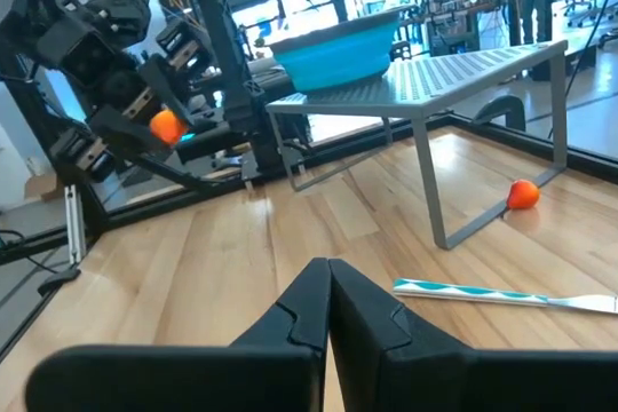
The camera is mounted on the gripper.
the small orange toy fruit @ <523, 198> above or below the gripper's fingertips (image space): above
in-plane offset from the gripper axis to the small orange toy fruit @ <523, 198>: 23.6 cm to the right; 7.6 cm down
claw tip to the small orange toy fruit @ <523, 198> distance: 37.8 cm
